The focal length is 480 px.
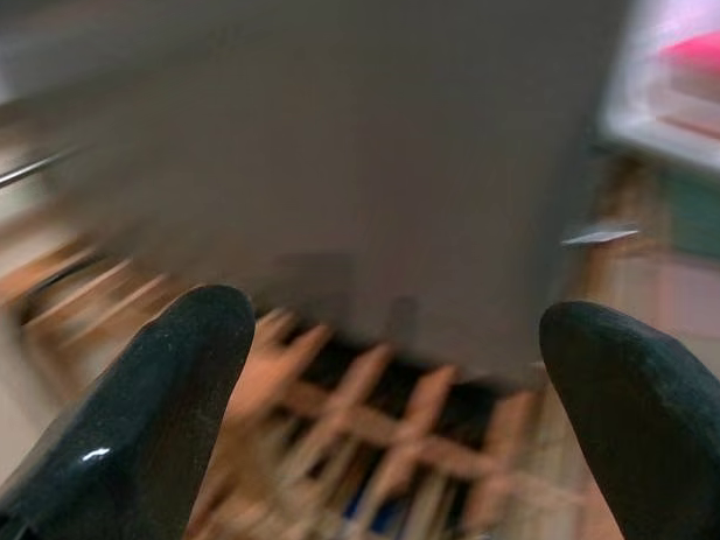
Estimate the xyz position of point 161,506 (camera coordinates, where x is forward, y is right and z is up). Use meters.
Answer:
(0.065, -0.027, -0.033)

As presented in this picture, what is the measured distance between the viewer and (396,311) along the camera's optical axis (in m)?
0.312

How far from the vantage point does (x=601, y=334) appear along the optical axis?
8.1 cm

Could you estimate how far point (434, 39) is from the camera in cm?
19.5

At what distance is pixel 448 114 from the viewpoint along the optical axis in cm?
21.2

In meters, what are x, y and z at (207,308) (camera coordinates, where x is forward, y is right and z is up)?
(0.083, -0.027, -0.007)

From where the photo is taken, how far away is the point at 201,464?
0.078 metres

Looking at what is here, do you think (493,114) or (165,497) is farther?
(493,114)

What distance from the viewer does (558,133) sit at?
195 mm

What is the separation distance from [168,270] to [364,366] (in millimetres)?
203

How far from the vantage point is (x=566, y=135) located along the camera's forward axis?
19.4cm

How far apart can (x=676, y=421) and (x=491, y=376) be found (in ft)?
0.837

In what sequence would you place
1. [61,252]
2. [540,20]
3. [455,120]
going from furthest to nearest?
[61,252] > [455,120] > [540,20]

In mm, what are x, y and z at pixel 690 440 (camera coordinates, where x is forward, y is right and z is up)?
(61, 43, -22)

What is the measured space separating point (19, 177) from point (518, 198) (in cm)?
39.0

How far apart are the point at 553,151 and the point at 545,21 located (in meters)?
0.051

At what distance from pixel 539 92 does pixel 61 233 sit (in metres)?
0.426

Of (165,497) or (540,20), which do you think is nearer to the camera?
(165,497)

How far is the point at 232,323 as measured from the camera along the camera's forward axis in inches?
3.48

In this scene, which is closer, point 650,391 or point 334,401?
point 650,391

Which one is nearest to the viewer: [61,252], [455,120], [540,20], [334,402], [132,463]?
[132,463]

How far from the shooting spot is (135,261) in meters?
0.448

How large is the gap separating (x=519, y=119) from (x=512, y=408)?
185mm
